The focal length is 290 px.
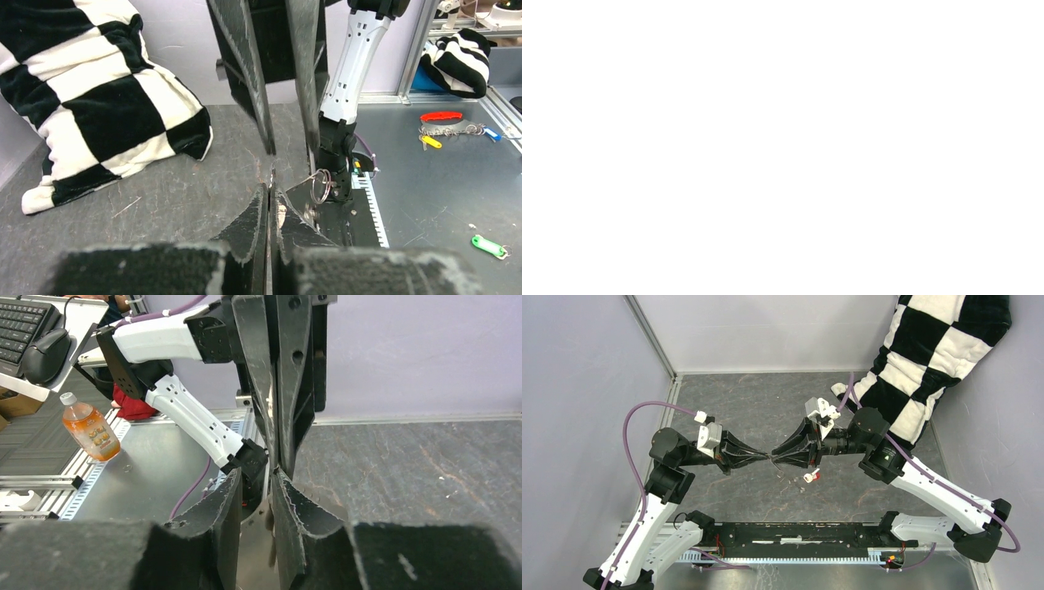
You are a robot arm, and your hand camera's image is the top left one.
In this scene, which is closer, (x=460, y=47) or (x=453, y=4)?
(x=460, y=47)

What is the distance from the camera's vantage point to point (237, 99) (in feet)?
0.642

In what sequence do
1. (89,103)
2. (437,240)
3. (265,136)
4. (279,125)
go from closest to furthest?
(265,136)
(437,240)
(89,103)
(279,125)

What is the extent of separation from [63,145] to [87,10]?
0.283 meters

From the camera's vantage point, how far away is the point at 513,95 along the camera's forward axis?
113.5 centimetres

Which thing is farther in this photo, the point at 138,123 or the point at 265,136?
the point at 138,123

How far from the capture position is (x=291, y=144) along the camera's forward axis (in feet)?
2.411

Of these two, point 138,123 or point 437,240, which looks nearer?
point 437,240

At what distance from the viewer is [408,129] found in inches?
29.37

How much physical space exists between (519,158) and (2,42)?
3.644 ft

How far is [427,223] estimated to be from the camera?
1.776 ft

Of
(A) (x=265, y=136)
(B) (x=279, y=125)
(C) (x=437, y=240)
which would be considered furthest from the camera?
(B) (x=279, y=125)

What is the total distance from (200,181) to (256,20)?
1.707 feet

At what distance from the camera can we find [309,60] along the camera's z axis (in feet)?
0.471

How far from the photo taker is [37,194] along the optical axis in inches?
24.63

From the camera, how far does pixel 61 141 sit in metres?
0.611

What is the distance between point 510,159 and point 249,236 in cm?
81.7

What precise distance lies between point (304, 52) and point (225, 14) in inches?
1.80

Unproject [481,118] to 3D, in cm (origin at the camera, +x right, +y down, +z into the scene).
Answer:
(60.0, -8.1, 76.2)

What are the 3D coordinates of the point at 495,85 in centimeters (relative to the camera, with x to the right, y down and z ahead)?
(99.1, -26.2, 118.2)

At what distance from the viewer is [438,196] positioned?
585 millimetres

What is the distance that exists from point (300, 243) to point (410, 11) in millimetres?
817

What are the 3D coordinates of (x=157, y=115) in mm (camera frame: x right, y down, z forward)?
(-235, -73, 669)
